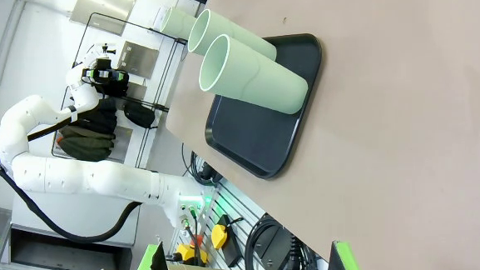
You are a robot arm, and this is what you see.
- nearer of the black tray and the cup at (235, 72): The cup.
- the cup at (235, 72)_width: 7.3 centimeters.
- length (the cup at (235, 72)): 17.0 centimeters.
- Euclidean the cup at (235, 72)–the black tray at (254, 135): 20.3 centimeters.
